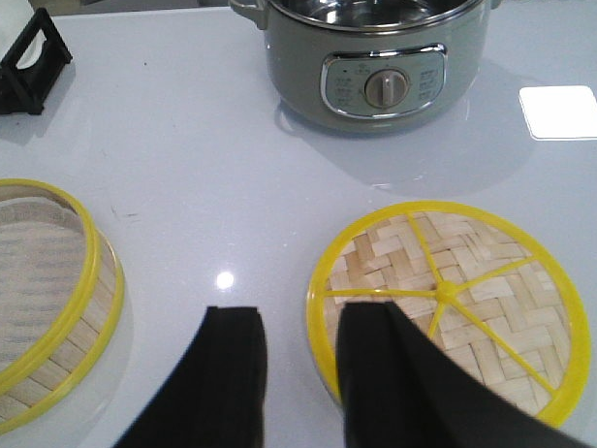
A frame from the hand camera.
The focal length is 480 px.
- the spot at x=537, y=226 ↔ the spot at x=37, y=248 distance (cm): 46.8
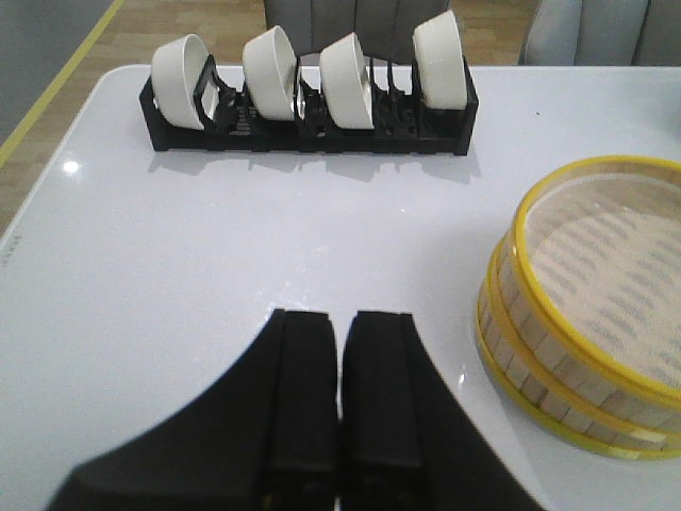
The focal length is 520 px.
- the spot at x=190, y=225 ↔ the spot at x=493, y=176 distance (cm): 36.0
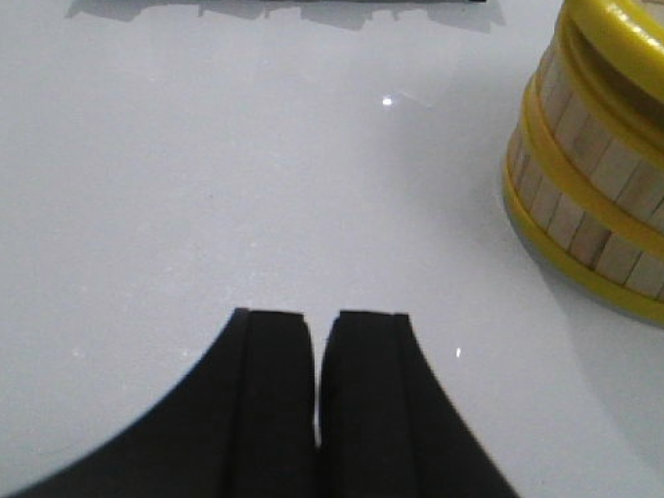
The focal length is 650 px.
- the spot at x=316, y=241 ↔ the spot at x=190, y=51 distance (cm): 24.5
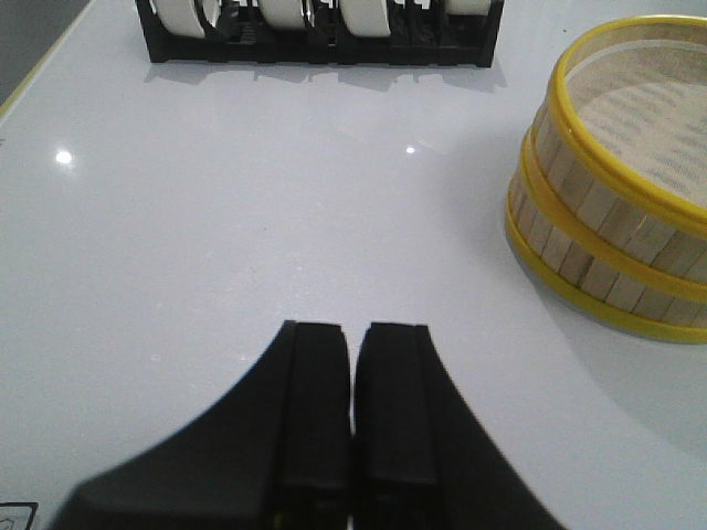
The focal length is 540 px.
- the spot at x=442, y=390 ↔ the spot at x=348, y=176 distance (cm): 41.3
